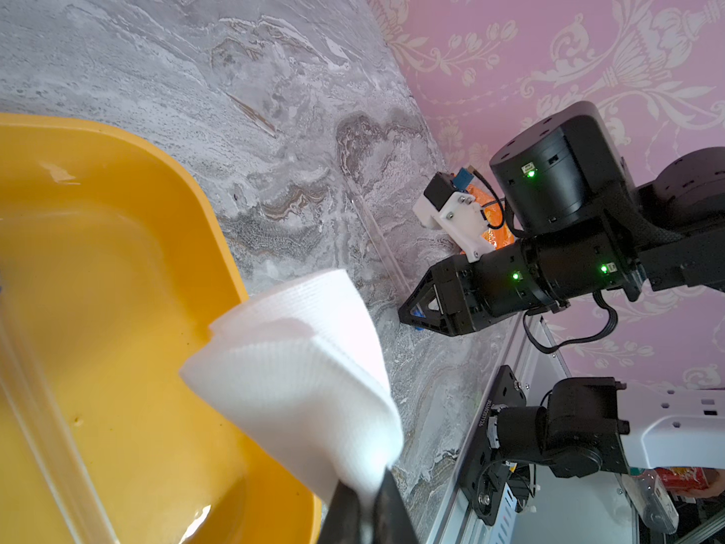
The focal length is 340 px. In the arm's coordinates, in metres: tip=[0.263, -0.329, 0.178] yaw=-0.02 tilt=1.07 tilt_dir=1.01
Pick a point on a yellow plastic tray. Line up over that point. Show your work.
Yellow plastic tray: at (93, 217)
Going straight down, the gripper lands at: (187, 461)
Gap right in the picture: about -0.077 m
Gap up in the picture: about 0.127 m
Picture right, in the arm's axes = (cos(yaw), sin(yaw)) = (cos(-0.02), sin(-0.02)) = (1.000, -0.020)
Picture up, in the arm's axes = (-sin(yaw), cos(yaw)) = (0.020, 1.000)
Move = gap right * picture right + gap up * picture up = -0.077 * (1.000, -0.020) + 0.127 * (0.020, 1.000) = (-0.074, 0.129) m
Goal = tip + move = (0.263, -0.329) + (-0.074, 0.129) = (0.189, -0.200) m
Length of the move = sqrt((-0.074)^2 + 0.129^2) = 0.149 m
Lined up to begin with (within 0.02 m)? 0.149 >= 0.02, so no
